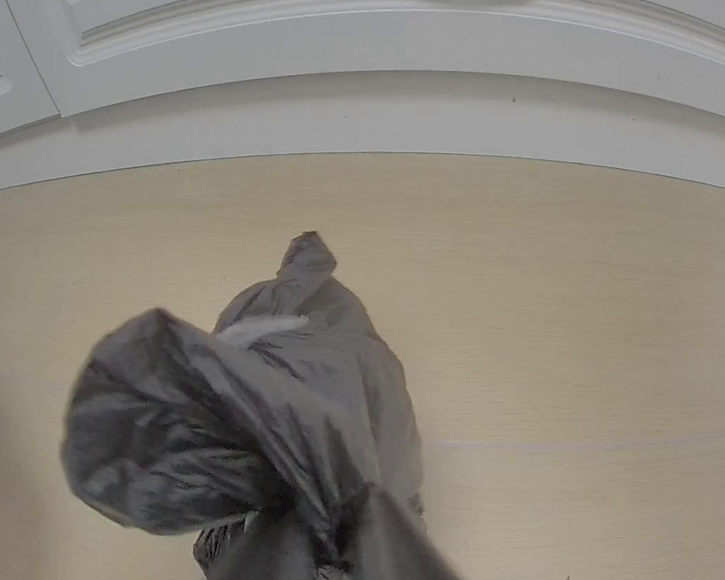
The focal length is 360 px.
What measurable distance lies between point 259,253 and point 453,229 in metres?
0.143

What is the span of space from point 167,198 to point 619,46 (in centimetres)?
41.0

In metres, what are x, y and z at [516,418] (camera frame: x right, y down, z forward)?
(0.080, 0.065, 0.174)

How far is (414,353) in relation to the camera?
201mm

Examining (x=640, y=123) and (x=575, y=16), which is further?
(x=640, y=123)

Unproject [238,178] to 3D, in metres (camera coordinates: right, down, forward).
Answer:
(-0.115, -0.105, 0.320)

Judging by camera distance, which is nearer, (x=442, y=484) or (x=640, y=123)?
(x=442, y=484)

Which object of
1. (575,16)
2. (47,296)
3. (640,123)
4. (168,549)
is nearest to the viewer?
(168,549)

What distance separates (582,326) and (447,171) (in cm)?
17.3

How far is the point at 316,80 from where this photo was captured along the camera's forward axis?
10.80 inches

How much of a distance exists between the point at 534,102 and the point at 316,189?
200 mm

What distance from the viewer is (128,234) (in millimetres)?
281

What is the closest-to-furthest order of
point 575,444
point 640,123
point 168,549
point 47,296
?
1. point 168,549
2. point 575,444
3. point 47,296
4. point 640,123

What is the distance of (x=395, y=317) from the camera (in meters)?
0.217

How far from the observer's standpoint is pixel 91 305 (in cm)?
23.1

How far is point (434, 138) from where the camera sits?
313 mm

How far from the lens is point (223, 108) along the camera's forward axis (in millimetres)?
298

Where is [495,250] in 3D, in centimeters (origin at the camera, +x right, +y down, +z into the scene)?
(9.4, -2.8, 24.9)

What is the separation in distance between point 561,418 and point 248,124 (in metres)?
0.335

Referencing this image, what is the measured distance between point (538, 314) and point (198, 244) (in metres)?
0.248

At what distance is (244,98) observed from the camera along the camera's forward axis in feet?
0.950

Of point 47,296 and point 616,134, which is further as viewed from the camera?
point 616,134

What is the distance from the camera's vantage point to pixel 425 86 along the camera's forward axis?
0.895ft
